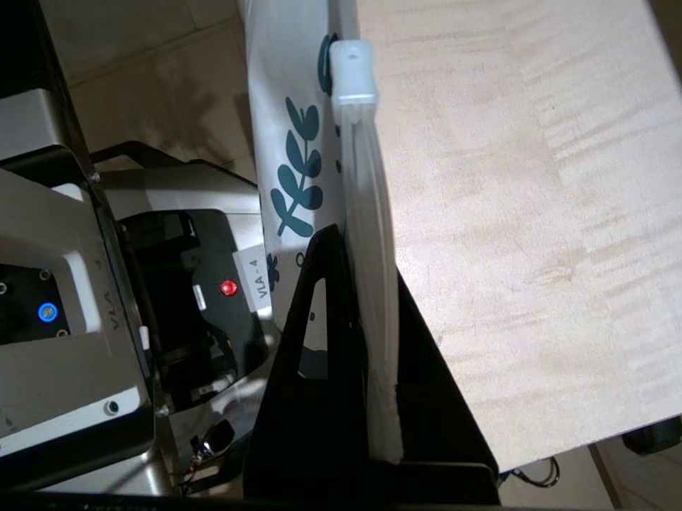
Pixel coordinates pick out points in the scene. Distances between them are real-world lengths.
| the spot at (175, 409) to the spot at (599, 24) dist | 0.76 m. |
| the spot at (131, 451) camera depth | 0.35 m. |
| camera-to-spot at (654, 407) distance | 0.24 m. |
| distance from the spot at (654, 407) to the spot at (131, 451) | 0.35 m. |
